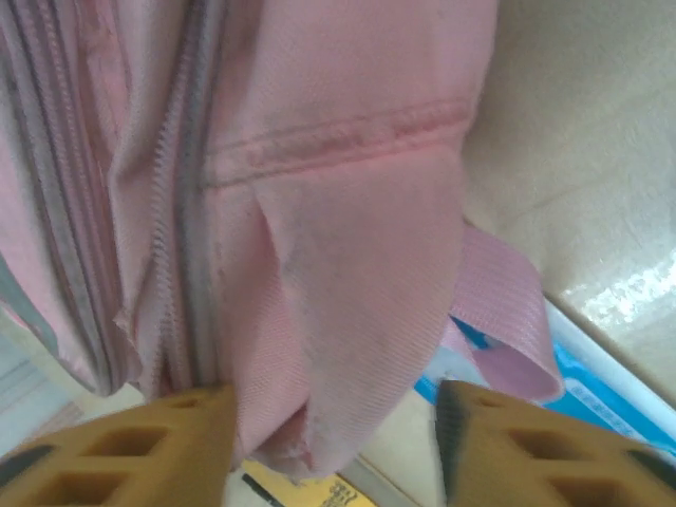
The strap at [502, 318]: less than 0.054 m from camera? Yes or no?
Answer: no
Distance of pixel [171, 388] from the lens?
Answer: ~0.092 m
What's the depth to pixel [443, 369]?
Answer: ~0.182 m
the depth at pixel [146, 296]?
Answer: ~0.090 m
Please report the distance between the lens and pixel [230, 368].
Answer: ~0.091 m
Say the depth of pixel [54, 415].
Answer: ~0.619 m
